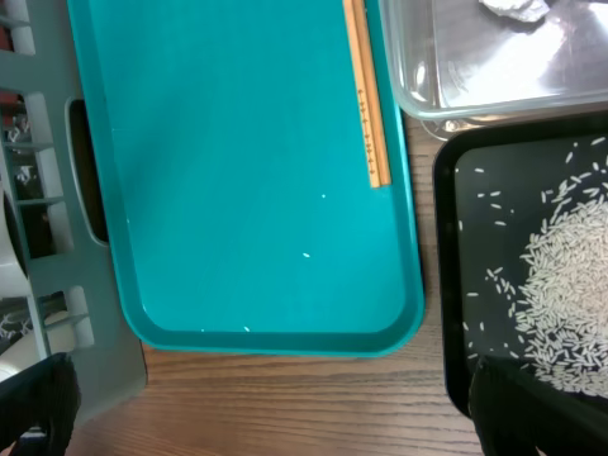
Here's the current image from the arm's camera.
(1) From where this photo was taken, how far away is point (329, 228), in millimetres? Digits only.
Solution: 332
(2) From where this photo was taken, how far away is point (272, 310), in millimetres? Digits only.
Solution: 363
(3) From where this photo was taken, how far away is point (536, 279), in millimetres? Digits only.
Solution: 280
(4) From where this photo was taken, how far away is point (512, 283), in millimetres? Digits only.
Solution: 286
